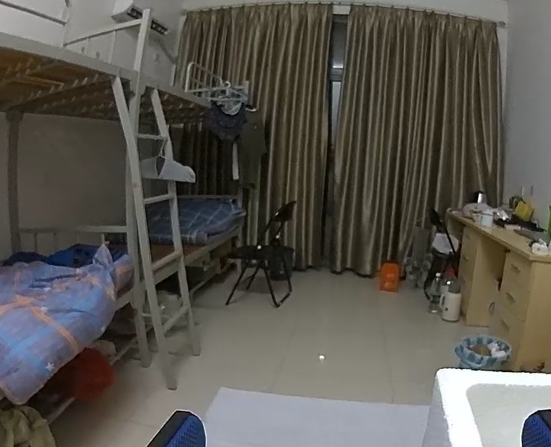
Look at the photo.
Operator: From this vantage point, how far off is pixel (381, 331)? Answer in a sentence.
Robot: The depth of pixel (381, 331) is 2.42m.
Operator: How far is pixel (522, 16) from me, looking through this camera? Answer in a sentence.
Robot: In camera coordinates, pixel (522, 16) has a depth of 2.85m.
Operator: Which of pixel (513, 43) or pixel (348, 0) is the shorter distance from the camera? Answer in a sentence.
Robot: The nearer to the camera, of pixel (513, 43) and pixel (348, 0), is pixel (513, 43).
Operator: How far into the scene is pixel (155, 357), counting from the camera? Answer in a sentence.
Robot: The camera is separated from pixel (155, 357) by 2.09m.
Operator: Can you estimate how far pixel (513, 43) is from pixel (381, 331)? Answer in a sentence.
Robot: The 3D distance between pixel (381, 331) and pixel (513, 43) comes to 3.10m.
